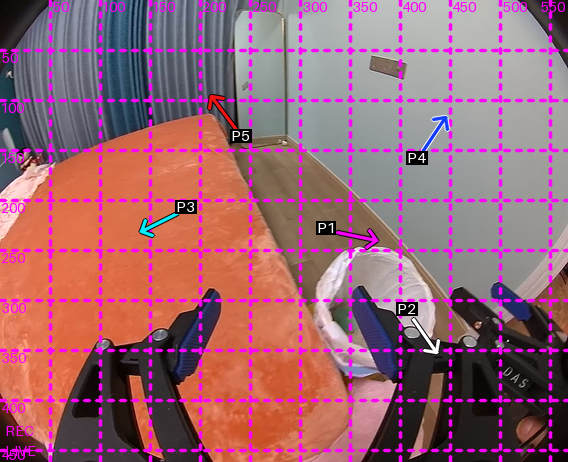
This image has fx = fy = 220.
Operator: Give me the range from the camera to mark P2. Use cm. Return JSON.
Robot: {"value_cm": 6.2}
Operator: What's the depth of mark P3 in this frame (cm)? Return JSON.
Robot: {"value_cm": 49.8}
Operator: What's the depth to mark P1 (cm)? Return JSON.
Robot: {"value_cm": 119.4}
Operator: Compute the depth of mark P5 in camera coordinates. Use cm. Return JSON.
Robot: {"value_cm": 160.3}
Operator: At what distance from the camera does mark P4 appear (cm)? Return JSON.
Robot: {"value_cm": 63.7}
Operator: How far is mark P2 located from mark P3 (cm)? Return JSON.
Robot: {"value_cm": 62.5}
